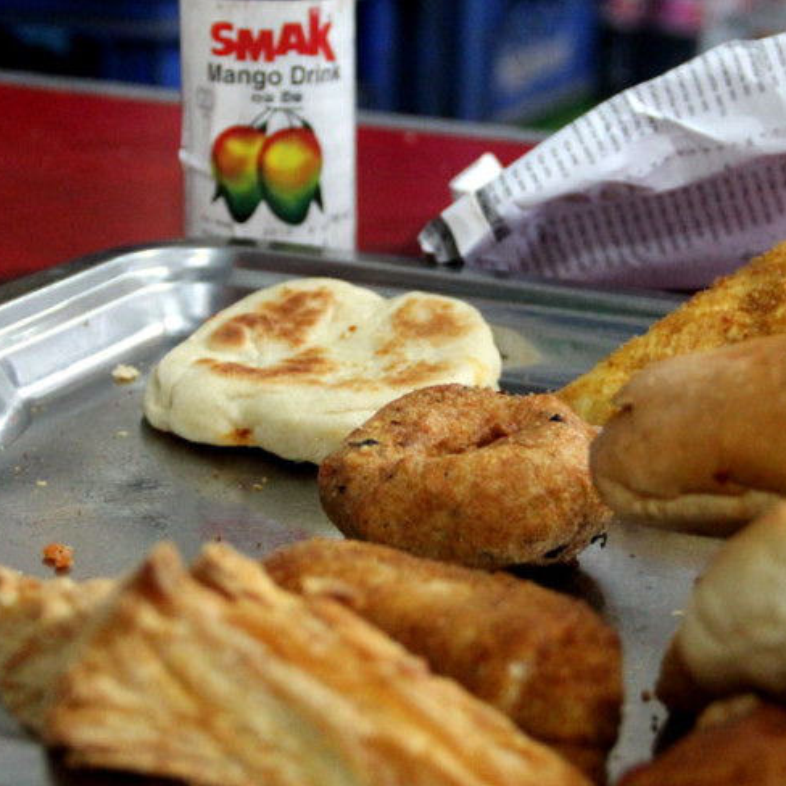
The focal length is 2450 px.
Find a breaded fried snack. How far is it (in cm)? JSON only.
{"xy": [482, 638], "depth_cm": 52.1}
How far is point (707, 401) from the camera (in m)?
0.524
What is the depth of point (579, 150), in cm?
83.8
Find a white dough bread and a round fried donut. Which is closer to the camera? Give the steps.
White dough bread: pixel (313, 364), depth ≈ 74.0 cm
Round fried donut: pixel (469, 477), depth ≈ 62.4 cm
Depths: 62.4 < 74.0
Closer: round fried donut
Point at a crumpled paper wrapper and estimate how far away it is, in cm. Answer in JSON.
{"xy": [757, 148], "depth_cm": 81.0}
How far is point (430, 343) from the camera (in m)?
0.747
